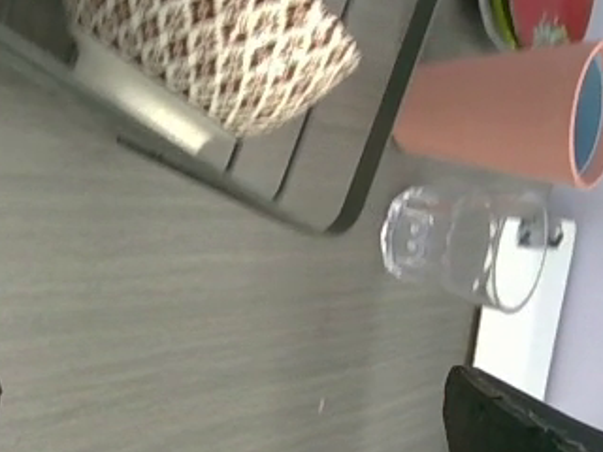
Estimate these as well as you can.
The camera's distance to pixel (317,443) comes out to 50 cm.
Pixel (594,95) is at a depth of 48 cm.
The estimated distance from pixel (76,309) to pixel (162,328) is 6 cm.
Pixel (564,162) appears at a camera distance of 44 cm.
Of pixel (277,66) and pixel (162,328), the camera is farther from pixel (162,328).
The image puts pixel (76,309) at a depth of 33 cm.
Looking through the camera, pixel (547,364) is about 84 cm away.
